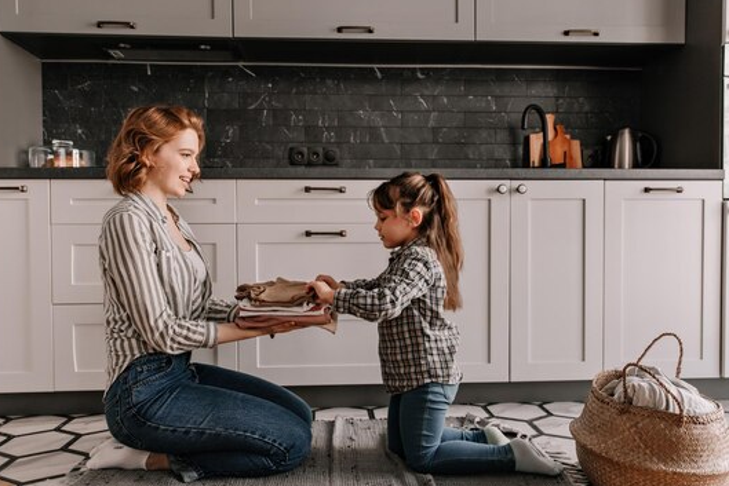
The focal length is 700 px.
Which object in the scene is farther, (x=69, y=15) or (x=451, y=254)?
(x=69, y=15)

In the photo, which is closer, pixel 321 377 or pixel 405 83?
pixel 321 377

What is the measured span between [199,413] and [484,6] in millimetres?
1973

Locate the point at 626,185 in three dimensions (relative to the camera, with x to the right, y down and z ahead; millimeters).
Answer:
(994, -220, 2652)

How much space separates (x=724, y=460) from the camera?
1.62 meters

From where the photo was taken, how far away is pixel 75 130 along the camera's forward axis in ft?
10.4

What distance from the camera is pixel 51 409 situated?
2579mm

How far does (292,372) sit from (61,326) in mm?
849

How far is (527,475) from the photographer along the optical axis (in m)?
1.87

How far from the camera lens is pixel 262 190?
2561 mm

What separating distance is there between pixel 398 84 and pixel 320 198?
0.94 metres

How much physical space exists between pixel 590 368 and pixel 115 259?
5.93ft

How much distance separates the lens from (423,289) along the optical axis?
5.98 ft

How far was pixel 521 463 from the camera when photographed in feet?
6.08

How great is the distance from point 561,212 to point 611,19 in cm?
88

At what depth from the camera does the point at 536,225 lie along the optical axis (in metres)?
2.64

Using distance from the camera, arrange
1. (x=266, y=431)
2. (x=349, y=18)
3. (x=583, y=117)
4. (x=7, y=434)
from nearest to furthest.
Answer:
(x=266, y=431) < (x=7, y=434) < (x=349, y=18) < (x=583, y=117)

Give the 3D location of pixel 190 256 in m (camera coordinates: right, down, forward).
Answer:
(-0.49, 0.04, 1.96)

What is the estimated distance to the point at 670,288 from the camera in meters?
2.68

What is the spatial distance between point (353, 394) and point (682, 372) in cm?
126

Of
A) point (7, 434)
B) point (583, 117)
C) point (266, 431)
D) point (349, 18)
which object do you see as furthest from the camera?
point (583, 117)

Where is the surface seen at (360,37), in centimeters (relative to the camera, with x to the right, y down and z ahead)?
(-2, -82, 282)
